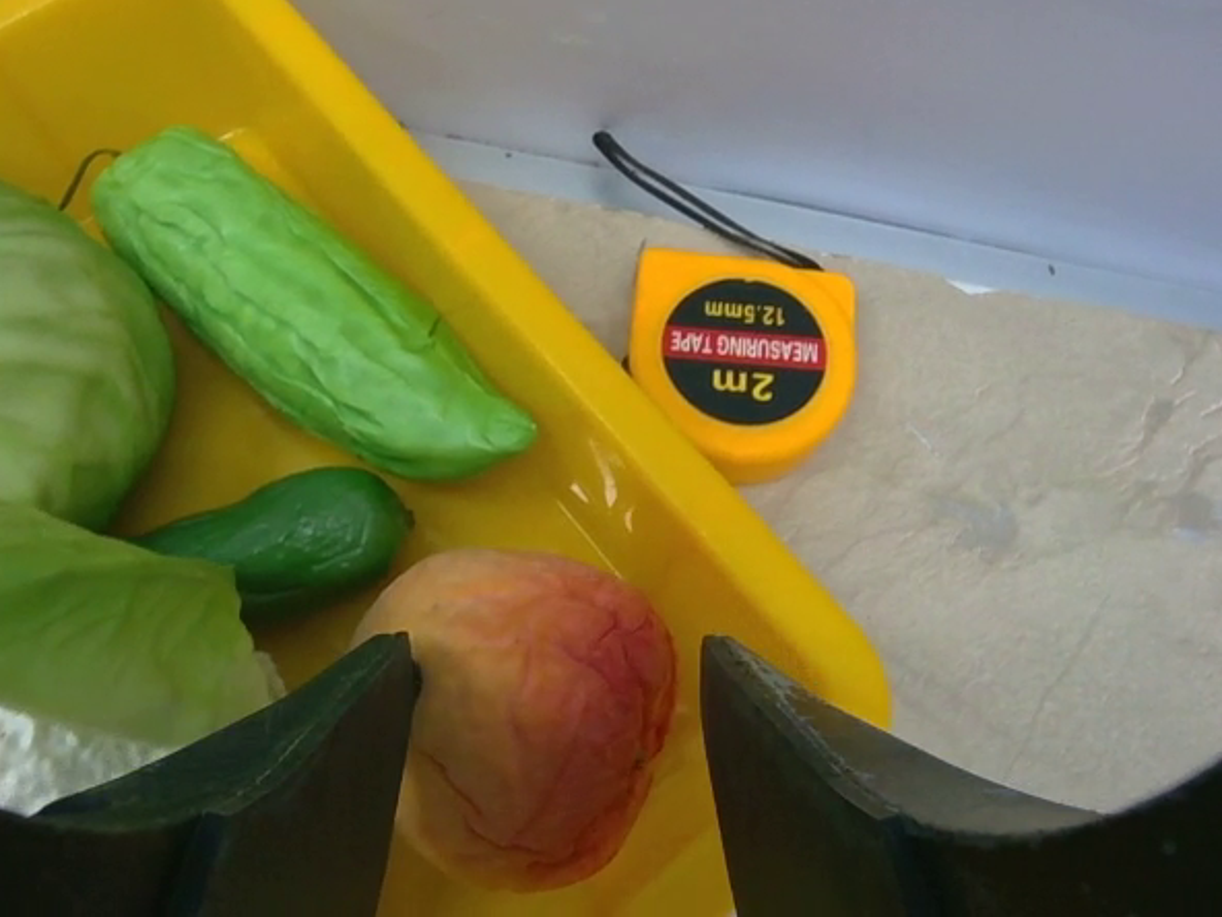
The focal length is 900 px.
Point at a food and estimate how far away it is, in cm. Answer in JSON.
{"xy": [308, 319], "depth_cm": 19.6}
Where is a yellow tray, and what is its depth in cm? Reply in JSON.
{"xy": [145, 38], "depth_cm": 22.1}
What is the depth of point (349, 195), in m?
0.211
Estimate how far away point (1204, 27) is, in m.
0.189
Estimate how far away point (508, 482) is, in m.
0.219
